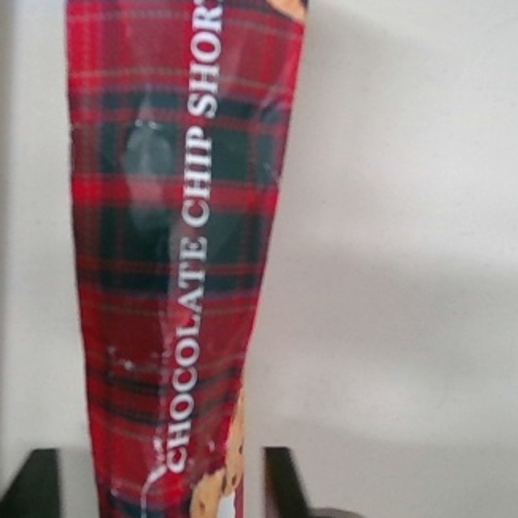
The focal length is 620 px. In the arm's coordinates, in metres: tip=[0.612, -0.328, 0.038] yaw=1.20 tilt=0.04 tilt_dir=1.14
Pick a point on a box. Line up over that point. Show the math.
Box: pixel (180, 199)
Spot straight below the gripper: (154, 467)
Gap right in the picture ≈ 0.006 m
Gap up in the picture ≈ 0.074 m
Picture right, in the arm's axes = (cos(yaw), sin(yaw)) = (cos(1.20), sin(1.20)) = (0.362, 0.932)
Picture up, in the arm's axes = (-sin(yaw), cos(yaw)) = (-0.932, 0.362)
Move = gap right * picture right + gap up * picture up = 0.006 * (0.362, 0.932) + 0.074 * (-0.932, 0.362) = (-0.067, 0.032) m
Target = tip + move = (0.612, -0.328) + (-0.067, 0.032) = (0.545, -0.296) m
Length of the move = sqrt((-0.067)^2 + 0.032^2) = 0.074 m
Lined up to begin with (within 0.02 m)? 0.074 >= 0.02, so no
